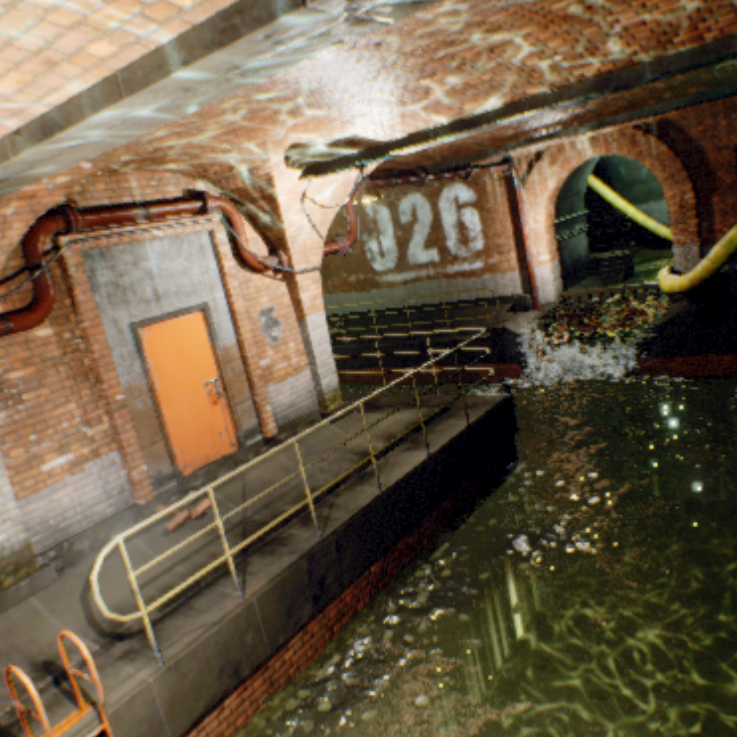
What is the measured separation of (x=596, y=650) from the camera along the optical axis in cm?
1154

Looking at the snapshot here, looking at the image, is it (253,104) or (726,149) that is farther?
(726,149)

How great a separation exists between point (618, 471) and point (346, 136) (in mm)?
11846

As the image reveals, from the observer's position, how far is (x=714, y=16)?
207 inches

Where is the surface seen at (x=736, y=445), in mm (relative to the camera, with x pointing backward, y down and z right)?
(-13879, 1717, 8187)

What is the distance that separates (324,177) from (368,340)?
1086 cm

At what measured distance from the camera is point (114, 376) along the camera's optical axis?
310 inches

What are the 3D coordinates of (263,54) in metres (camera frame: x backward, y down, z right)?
(-2.86, -1.41, -0.47)

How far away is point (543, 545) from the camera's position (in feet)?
51.6

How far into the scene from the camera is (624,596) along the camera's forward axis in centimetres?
1313

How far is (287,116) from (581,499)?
42.8 ft

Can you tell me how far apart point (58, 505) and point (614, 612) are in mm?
10293

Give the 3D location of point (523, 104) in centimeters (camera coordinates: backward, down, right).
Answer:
(-692, -291, 172)

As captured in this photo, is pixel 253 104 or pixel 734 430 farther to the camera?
pixel 734 430

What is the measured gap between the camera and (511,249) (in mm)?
18038

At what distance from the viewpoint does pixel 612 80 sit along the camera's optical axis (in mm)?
6319

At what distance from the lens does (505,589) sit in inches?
441

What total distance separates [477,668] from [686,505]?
7389mm

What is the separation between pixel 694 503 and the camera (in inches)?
576

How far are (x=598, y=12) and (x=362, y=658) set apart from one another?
7484 millimetres

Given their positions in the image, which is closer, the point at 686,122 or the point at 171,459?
the point at 171,459

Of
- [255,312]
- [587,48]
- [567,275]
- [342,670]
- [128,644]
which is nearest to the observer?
[587,48]

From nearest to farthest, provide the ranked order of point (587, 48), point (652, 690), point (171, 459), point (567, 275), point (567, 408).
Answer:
point (587, 48)
point (171, 459)
point (652, 690)
point (567, 408)
point (567, 275)
